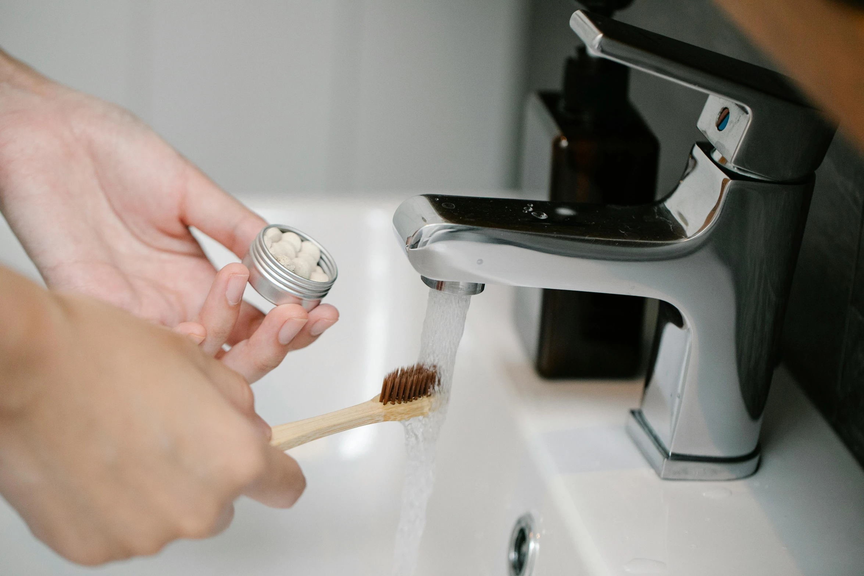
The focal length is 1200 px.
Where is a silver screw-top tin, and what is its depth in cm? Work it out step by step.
Position in the image: (283, 277)
Edges: (246, 255), (328, 291)
Apparent size = sqrt((328 - 246)^2 + (291 - 255)^2) = 90 px
Actual size: about 3.7 cm
Distance from the camera = focal length * actual size / apparent size = 1200 * 3.7 / 90 = 49.3 cm
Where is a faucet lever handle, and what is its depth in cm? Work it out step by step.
Position in the image: (731, 104)
Edges: (578, 10), (822, 158)
Apparent size = sqrt((822 - 578)^2 + (158 - 10)^2) = 285 px
Actual size: about 10.0 cm
Distance from the camera = focal length * actual size / apparent size = 1200 * 10.0 / 285 = 42.1 cm
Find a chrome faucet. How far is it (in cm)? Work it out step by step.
Position in the image: (666, 249)
Edges: (645, 31), (687, 477)
Apparent size = sqrt((687 - 645)^2 + (477 - 31)^2) = 448 px
Actual size: about 16.6 cm
Distance from the camera = focal length * actual size / apparent size = 1200 * 16.6 / 448 = 44.5 cm
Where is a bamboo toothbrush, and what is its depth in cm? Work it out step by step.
Position in the image: (379, 408)
Edges: (270, 445), (436, 382)
Apparent size = sqrt((436 - 270)^2 + (445 - 382)^2) = 178 px
Actual size: about 6.9 cm
Distance from the camera = focal length * actual size / apparent size = 1200 * 6.9 / 178 = 46.5 cm
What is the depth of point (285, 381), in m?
0.64
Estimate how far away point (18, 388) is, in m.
0.35
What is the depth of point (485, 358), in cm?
59.5
